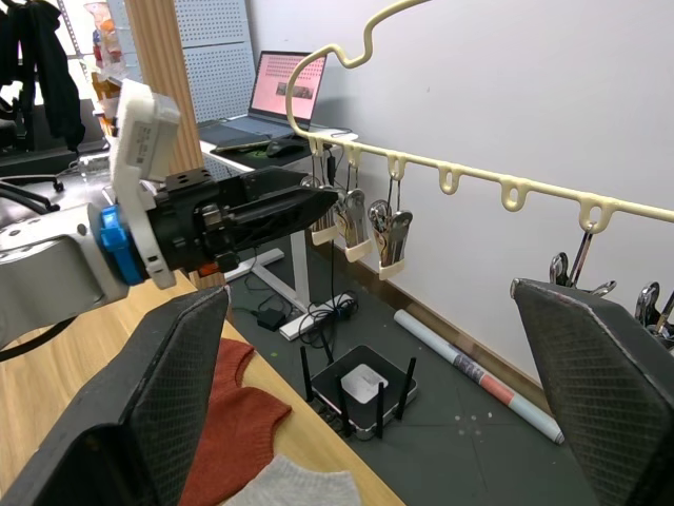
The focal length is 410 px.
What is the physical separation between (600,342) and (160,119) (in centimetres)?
20.2

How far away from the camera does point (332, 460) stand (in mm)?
360

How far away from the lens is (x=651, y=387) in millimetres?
61

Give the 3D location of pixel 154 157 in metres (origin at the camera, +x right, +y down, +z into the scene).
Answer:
(-0.096, -0.048, 0.215)

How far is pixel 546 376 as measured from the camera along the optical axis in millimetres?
91

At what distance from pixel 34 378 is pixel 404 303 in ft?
3.67

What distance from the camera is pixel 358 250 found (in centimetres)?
29.6

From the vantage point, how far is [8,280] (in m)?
0.20

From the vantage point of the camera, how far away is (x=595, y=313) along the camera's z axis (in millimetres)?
75

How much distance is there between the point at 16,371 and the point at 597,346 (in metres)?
0.57

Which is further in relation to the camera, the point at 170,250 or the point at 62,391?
the point at 62,391

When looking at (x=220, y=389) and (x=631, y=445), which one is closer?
(x=631, y=445)

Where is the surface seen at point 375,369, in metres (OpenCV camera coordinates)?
(0.108, 0.340, 1.160)

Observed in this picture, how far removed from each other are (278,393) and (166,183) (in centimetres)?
26.3

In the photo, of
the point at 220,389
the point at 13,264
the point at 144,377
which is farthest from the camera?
the point at 220,389

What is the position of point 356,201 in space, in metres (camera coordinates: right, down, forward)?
(0.013, -0.031, 0.272)

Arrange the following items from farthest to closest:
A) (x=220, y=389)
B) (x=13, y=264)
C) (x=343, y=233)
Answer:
(x=220, y=389) > (x=343, y=233) > (x=13, y=264)

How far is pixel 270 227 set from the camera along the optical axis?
24.8 cm

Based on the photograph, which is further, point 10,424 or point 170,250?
point 10,424

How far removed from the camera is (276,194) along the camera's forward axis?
9.84 inches

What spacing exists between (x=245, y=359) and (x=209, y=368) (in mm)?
374

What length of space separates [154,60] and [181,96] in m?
0.05

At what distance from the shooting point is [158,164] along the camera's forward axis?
220 millimetres
